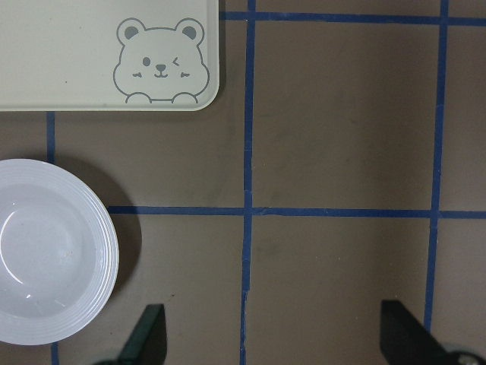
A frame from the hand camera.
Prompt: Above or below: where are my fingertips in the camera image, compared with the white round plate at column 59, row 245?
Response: In the camera image, the fingertips are below the white round plate at column 59, row 245.

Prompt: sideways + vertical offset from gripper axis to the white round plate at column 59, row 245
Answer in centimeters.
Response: It's 24.1 centimeters to the left and 4.4 centimeters down in the gripper's frame.

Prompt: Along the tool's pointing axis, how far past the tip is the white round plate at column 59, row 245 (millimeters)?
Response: Approximately 269 millimeters.

